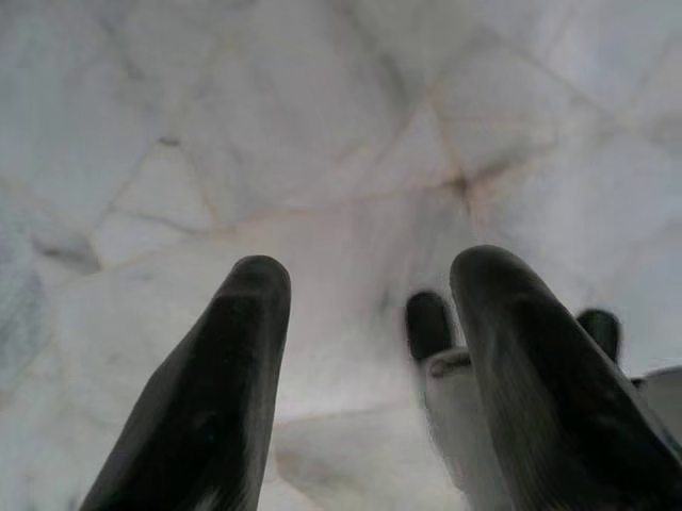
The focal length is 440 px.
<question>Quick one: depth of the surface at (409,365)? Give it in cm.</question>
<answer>roughly 65.3 centimeters</answer>
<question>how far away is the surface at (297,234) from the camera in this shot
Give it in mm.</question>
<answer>roughly 667 millimeters</answer>
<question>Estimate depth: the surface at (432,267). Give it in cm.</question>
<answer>roughly 65.3 centimeters</answer>
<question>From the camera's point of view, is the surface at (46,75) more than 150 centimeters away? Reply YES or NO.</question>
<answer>NO</answer>
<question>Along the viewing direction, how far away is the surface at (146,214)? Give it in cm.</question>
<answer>roughly 68.7 centimeters</answer>
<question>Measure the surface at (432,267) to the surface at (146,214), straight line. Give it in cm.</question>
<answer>roughly 45.7 centimeters</answer>
